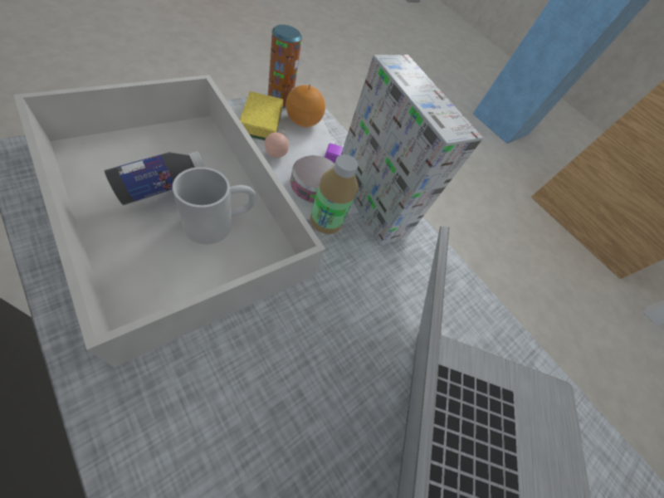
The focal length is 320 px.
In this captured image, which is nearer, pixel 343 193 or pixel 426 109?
pixel 426 109

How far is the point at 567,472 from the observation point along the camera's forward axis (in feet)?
1.271

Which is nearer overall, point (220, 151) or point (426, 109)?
point (426, 109)

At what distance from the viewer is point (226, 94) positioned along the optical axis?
1.677m

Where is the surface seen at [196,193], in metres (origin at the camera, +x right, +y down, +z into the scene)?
(-0.191, -0.078, 0.443)

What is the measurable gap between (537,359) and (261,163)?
0.505 metres

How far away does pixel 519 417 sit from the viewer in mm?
410

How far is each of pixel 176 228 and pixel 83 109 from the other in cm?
23.1

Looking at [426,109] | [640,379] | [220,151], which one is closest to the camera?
[426,109]

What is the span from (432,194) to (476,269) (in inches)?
44.81

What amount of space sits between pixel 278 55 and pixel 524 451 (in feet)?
2.304

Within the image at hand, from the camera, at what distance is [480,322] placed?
1.601 feet

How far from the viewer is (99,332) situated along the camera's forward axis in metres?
0.311

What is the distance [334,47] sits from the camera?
221.6 centimetres

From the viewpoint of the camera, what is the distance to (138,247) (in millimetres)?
421

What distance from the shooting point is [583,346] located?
1.345 m

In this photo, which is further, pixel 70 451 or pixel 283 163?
pixel 70 451

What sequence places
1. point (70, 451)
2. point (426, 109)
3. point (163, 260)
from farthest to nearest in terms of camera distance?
1. point (70, 451)
2. point (163, 260)
3. point (426, 109)

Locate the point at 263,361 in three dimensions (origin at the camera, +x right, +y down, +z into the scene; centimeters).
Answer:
(-8.4, 13.7, 38.5)

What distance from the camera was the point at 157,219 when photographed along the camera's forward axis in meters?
0.450

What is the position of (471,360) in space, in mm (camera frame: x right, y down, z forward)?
(193, 155, 437)

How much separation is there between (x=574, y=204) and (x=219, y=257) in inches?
74.58

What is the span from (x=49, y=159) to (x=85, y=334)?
27.7 cm
